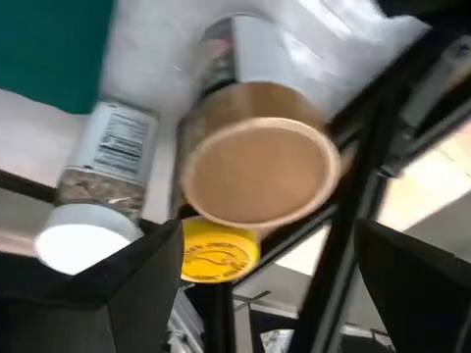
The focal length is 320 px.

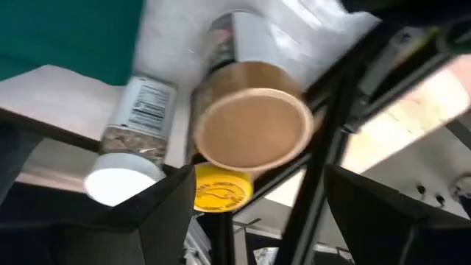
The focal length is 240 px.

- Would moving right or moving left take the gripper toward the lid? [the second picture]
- Left.
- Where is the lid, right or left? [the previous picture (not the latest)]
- Left.
